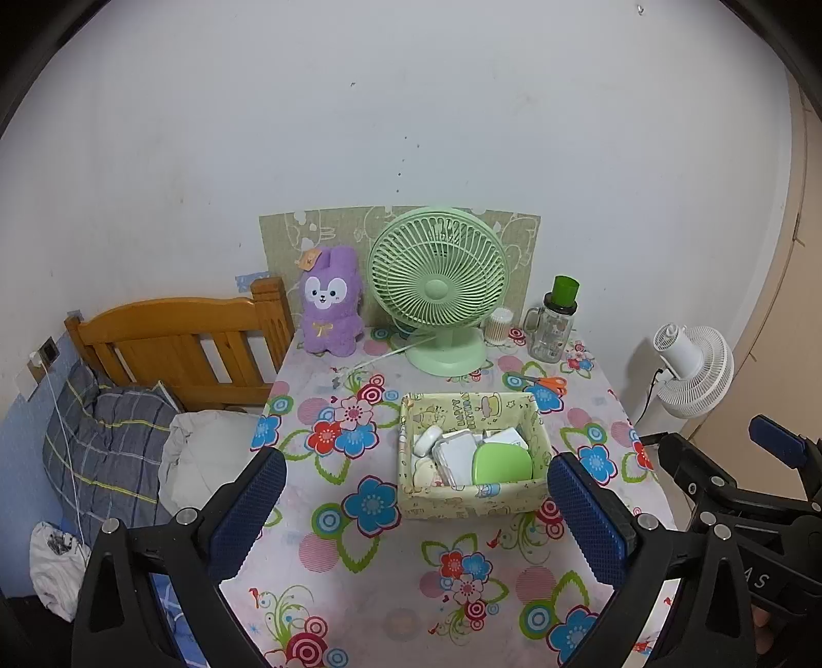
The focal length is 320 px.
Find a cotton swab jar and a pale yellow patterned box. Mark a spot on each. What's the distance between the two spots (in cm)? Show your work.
Cotton swab jar: pixel (500, 327), depth: about 67.6 cm
Pale yellow patterned box: pixel (463, 501), depth: about 34.8 cm
Gap across the image: about 27.4 cm
Depth gap = 67.6 - 34.8 = 32.8 cm
Distance = sqrt(gap across the image^2 + depth gap^2) = sqrt(27.4^2 + 32.8^2) = 42.7 cm
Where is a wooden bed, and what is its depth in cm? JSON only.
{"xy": [175, 339], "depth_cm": 70.6}
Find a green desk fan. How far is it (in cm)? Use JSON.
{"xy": [437, 288], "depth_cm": 45.5}
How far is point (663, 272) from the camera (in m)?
0.666
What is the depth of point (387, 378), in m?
0.619
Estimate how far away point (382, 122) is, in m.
0.464
